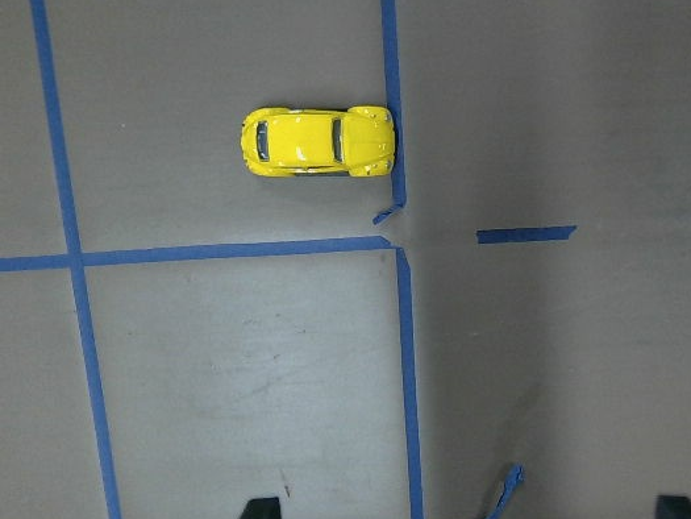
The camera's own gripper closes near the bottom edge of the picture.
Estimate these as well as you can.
Relative to the hand, does the car fall on the left or right? -> Left
how far up or down should you move the gripper, in its own frame, to line up on the car (centimeters)? -> Up 12.5 centimetres
What's the forward offset of the car from the fingertips along the tool axis (centimeters)? -> 26.2 centimetres
